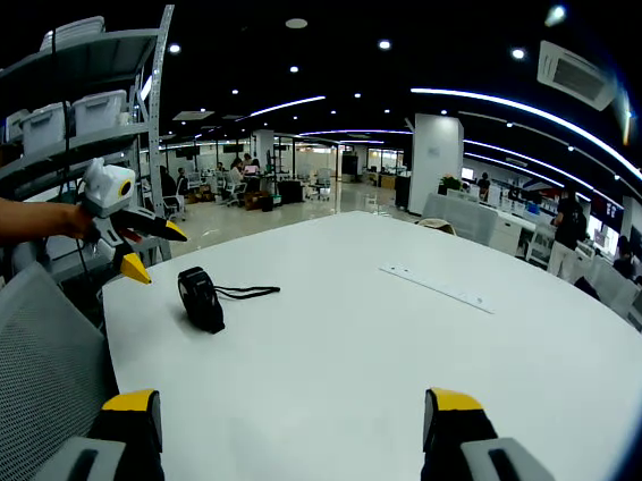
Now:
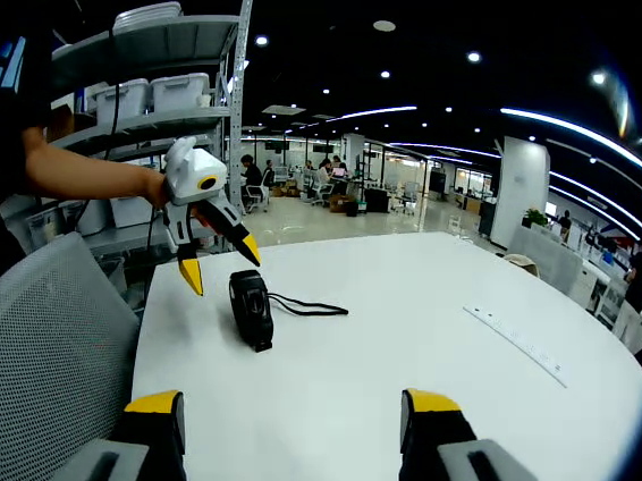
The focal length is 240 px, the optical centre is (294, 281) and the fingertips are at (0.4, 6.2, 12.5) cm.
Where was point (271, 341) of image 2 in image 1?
[223, 323]
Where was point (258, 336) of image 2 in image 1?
[211, 320]
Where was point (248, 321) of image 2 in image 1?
[201, 310]
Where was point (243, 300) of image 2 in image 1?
[194, 291]
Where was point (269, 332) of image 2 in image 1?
[220, 315]
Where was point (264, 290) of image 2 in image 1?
[210, 281]
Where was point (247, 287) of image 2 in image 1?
[196, 280]
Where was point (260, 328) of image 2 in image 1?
[212, 313]
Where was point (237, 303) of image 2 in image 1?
[189, 296]
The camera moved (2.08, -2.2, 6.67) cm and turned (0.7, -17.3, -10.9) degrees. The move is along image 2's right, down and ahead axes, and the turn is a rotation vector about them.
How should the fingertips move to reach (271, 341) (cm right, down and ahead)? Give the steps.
Match in image 1: (223, 323)
Lens distortion: small
With the camera's turn undone = (223, 323) rotated by (-0.7, 17.3, 10.9) degrees = (290, 317)
Shift in y = 317 - 341 = -24 px
Pixels from centre = 317 - 281 = 36 px
Depth = (focal length × move down - pixels from centre × move ahead) / shift = (240 × (-2.2) - 36 × 6.67) / (-24) = (-528 - 240.12) / (-24) = -768.12 / (-24) = 32.0 cm
Right of the camera ≈ -3.1 cm
Down from the camera ≈ 8.3 cm
From the fingertips = (right, down, depth) - fingertips = (-3.1, 8.3, 32.0) - (0.4, 6.2, 12.5) = (-3.5, 2.1, 19.5) cm
Between the fingers? no
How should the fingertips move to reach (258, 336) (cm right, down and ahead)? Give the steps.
Match in image 1: (211, 320)
Lens distortion: small
With the camera's turn undone = (211, 320) rotated by (-0.7, 17.3, 10.9) degrees = (280, 312)
Shift in y = 312 - 336 = -24 px
Pixels from centre = 312 - 281 = 31 px
Depth = (focal length × move down - pixels from centre × move ahead) / shift = (240 × (-2.2) - 31 × 6.67) / (-24) = (-528 - 206.77) / (-24) = -734.77 / (-24) = 30.6 cm
Right of the camera ≈ -4.8 cm
Down from the camera ≈ 7.2 cm
From the fingertips = (right, down, depth) - fingertips = (-4.8, 7.2, 30.6) - (0.4, 6.2, 12.5) = (-5.2, 1.0, 18.1) cm
Between the fingers? no
